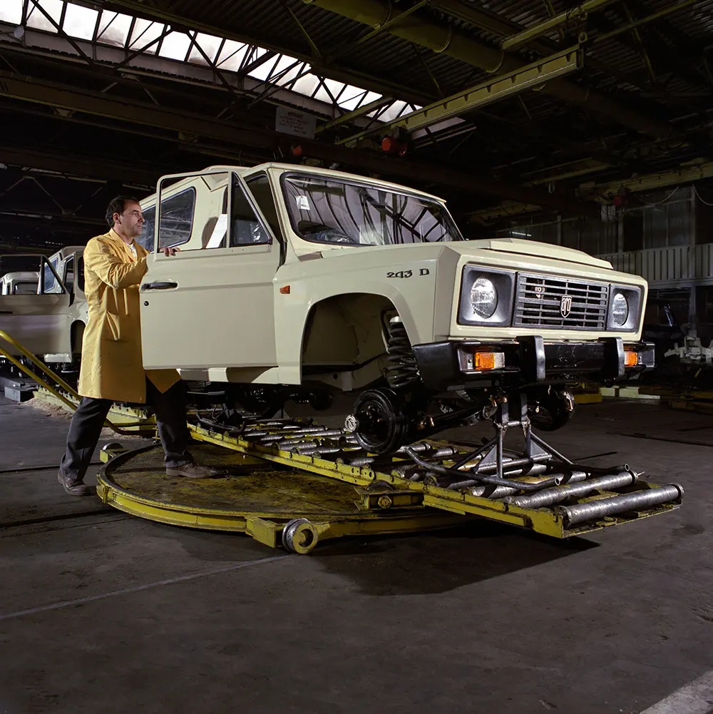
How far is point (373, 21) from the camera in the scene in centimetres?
675

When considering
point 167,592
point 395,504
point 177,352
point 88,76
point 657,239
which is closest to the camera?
point 167,592

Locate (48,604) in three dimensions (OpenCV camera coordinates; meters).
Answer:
(-1.24, 1.00, 2.57)

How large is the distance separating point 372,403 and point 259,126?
320 inches

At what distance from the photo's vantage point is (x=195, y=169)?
1422 cm

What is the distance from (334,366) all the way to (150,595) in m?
1.90

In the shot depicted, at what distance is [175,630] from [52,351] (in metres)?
8.31

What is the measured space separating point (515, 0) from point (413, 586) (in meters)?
6.97

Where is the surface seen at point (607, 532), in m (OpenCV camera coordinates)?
(1.50, 1.05, 3.80)

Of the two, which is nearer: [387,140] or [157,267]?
[157,267]

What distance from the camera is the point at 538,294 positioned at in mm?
3357

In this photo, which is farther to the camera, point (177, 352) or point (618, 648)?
point (177, 352)

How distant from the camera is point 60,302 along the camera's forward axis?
9469 millimetres

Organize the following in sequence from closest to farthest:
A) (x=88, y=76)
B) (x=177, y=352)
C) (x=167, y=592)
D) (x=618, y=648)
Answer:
(x=618, y=648)
(x=167, y=592)
(x=177, y=352)
(x=88, y=76)

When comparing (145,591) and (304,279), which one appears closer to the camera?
(145,591)

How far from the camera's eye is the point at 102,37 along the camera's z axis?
887 cm

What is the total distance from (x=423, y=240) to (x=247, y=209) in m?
1.28

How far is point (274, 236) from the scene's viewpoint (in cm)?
401

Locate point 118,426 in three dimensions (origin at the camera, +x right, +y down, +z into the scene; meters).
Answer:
(-2.29, 0.67, 6.14)

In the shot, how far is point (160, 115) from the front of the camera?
9.52 meters

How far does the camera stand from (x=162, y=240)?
4625 mm

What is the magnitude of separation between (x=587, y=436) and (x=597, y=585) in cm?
457

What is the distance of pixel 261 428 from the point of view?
18.4 ft
